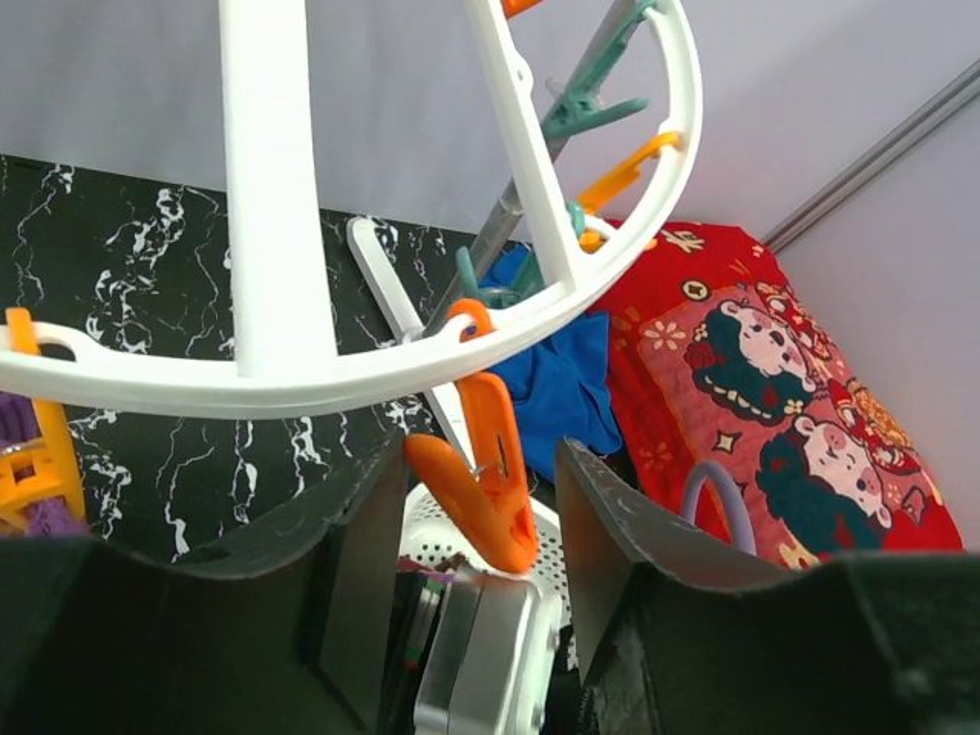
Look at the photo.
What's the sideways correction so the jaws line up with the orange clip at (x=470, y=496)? The left/right gap between the gripper fingers and the orange clip at (x=470, y=496) measures 0.3 cm left.
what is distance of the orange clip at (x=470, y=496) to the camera The camera is separated from the orange clip at (x=470, y=496) by 14.4 cm.
